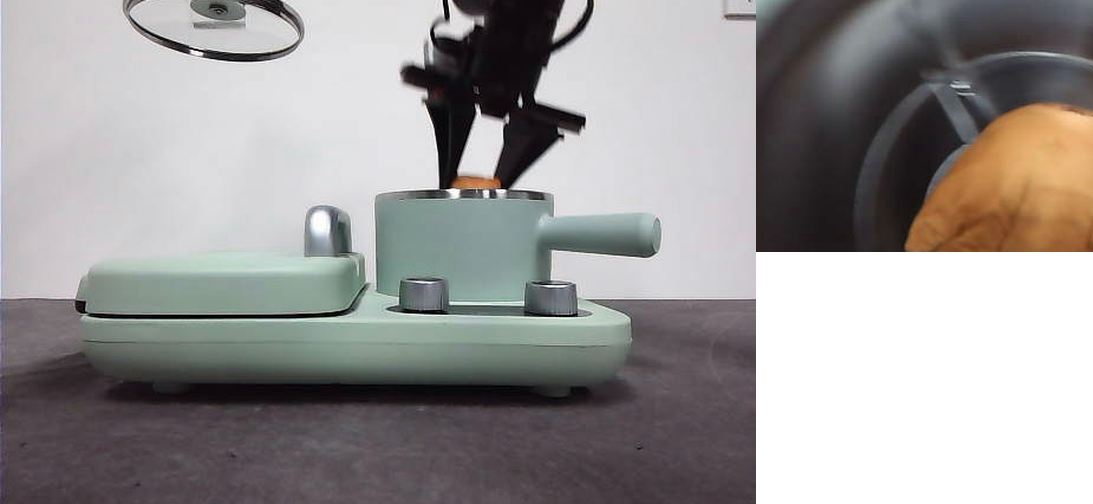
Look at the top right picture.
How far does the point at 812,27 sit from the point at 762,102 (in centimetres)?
2.5

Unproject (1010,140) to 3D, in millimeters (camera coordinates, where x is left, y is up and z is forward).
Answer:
(-18, -3, 104)

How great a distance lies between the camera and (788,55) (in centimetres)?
15.1

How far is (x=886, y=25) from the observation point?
0.496ft

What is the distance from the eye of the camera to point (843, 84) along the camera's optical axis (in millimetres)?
155

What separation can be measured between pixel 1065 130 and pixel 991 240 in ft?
0.089

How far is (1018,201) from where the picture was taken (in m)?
0.094

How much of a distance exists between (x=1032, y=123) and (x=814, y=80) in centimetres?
7.2

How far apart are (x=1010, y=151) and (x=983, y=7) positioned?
59 millimetres

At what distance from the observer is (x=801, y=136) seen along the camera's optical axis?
155 mm

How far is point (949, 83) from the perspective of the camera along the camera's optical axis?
159 mm

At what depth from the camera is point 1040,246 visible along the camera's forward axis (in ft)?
0.300

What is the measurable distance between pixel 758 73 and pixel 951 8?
55 millimetres

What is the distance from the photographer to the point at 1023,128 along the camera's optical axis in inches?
4.15

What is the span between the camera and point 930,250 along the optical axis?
0.335 ft

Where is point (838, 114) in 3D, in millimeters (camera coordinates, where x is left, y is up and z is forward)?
(25, 3, 157)

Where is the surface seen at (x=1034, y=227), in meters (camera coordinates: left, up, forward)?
(-0.020, -0.019, 0.092)
